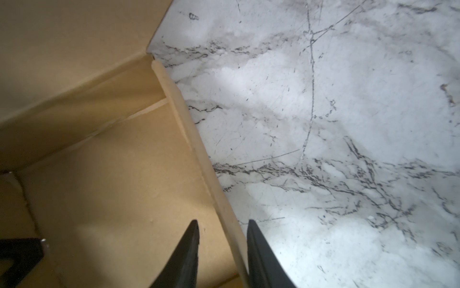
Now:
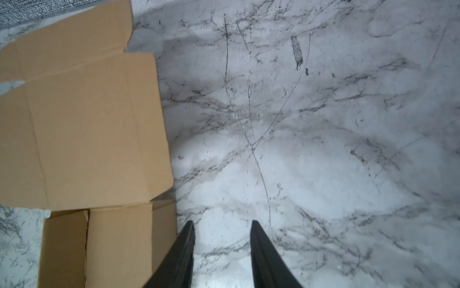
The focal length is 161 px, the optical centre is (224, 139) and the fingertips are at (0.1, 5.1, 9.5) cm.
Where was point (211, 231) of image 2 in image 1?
[216, 140]
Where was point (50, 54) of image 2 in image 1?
out of view
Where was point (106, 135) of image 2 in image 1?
out of view
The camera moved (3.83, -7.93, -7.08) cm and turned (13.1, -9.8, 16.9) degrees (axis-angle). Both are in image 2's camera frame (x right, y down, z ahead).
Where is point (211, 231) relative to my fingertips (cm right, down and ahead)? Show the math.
In image 1: (216, 140)
Lens distortion: small, but non-square pixels can throw off triangulation
Depth ≈ 20.4 cm
Right of the camera ≈ -1.6 cm
Down from the camera ≈ 10.9 cm
From the fingertips = (right, down, depth) − fingertips = (-1.6, 10.9, 20.4) − (0.1, 5.1, 9.5) = (-1.7, 5.8, 10.9) cm
Between the fingers? no
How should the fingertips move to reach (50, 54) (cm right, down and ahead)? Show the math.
In image 1: out of view, so can't triangulate
Depth ≈ 17.5 cm
Right of the camera ≈ -18.9 cm
Down from the camera ≈ -8.6 cm
From the fingertips = (right, down, depth) − fingertips = (-18.9, -8.6, 17.5) − (0.1, 5.1, 9.5) = (-19.0, -13.7, 8.0) cm
Between the fingers? no
